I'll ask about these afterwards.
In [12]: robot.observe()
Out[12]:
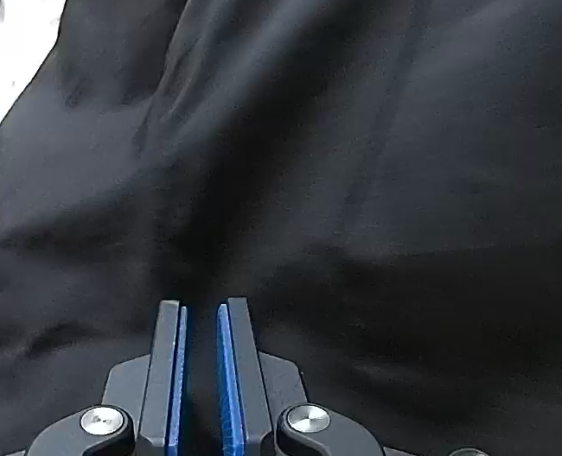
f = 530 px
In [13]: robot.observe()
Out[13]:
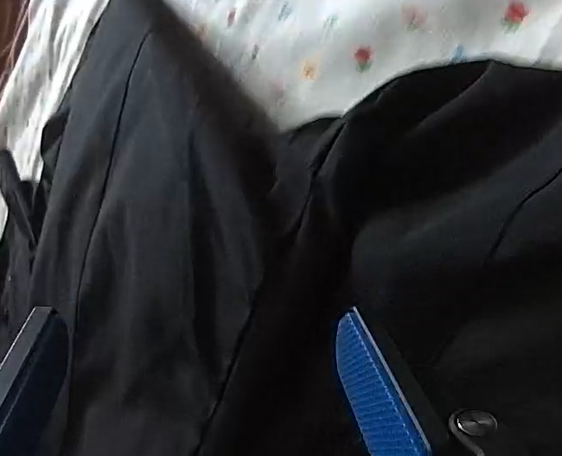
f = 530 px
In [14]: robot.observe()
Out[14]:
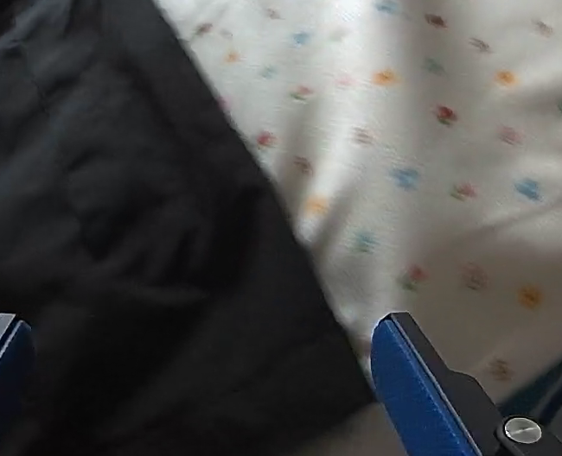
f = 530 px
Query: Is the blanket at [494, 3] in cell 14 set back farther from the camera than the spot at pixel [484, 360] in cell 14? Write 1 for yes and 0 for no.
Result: 1
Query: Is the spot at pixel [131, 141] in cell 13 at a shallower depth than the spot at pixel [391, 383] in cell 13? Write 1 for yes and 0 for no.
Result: 0
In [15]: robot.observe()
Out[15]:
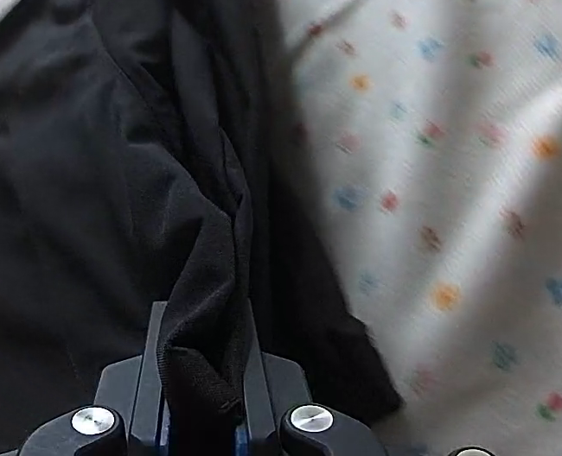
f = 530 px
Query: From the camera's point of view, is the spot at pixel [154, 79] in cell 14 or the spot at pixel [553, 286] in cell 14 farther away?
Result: The spot at pixel [154, 79] in cell 14
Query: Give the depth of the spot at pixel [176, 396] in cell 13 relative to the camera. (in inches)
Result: 7.0 inches
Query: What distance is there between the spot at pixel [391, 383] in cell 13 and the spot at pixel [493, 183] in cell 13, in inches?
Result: 2.1 inches
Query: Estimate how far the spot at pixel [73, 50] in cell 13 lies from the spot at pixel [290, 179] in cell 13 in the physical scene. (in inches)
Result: 10.1 inches
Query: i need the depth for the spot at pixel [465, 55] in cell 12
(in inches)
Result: 4.2 inches
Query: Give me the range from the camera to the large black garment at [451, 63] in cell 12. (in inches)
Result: 4.2 inches
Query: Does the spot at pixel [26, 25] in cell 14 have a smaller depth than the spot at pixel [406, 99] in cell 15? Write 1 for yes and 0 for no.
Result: 0
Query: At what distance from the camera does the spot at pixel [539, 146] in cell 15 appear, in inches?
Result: 5.2 inches
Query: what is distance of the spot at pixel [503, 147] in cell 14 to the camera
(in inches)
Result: 6.3 inches
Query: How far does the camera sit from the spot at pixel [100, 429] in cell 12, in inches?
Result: 3.0 inches
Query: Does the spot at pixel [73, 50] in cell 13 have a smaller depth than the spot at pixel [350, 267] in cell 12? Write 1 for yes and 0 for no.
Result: 0
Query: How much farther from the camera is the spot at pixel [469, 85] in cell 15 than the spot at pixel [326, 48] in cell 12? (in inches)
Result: 1.2 inches
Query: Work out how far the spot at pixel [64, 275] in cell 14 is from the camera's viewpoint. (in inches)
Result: 7.5 inches
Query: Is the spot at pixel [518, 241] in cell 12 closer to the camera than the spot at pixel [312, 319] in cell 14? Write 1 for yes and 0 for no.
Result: 1
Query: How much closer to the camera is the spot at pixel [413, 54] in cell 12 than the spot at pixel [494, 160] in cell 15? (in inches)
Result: 1.1 inches
